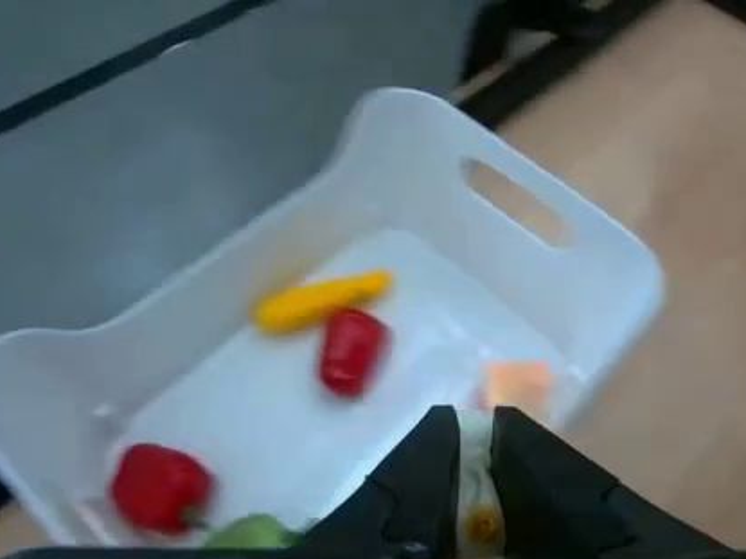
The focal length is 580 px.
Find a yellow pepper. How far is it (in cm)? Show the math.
Location: (299, 306)
Endpoints: (258, 323), (388, 271)
Size in the image = sqrt((388 - 258)^2 + (323 - 271)^2) = 140 px
True size: about 6.4 cm
Distance = focal length * true size / size in the image = 580 * 6.4 / 140 = 26.5 cm
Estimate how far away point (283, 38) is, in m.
1.546
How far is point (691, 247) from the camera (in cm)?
32.3
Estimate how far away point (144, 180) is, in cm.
128.0
